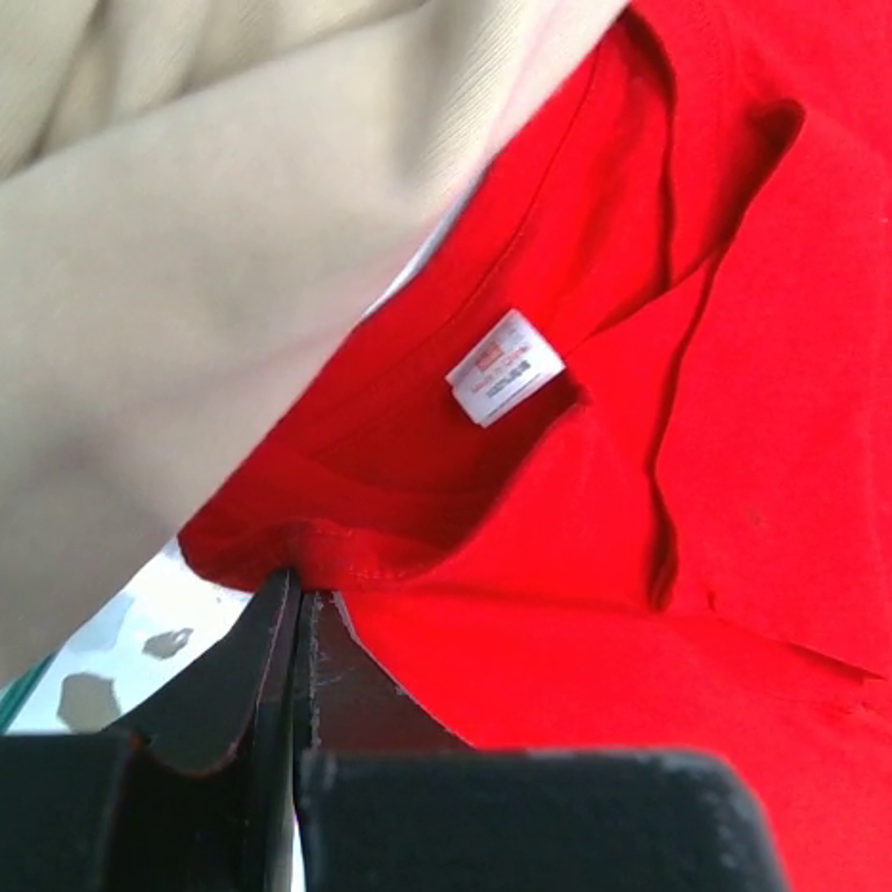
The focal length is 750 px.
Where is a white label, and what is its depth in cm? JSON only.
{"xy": [508, 368], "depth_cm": 19.1}
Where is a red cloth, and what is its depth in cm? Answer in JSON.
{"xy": [686, 550], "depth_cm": 22.2}
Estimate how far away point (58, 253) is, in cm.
11.7
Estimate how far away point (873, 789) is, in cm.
25.9
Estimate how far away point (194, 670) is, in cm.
9.4
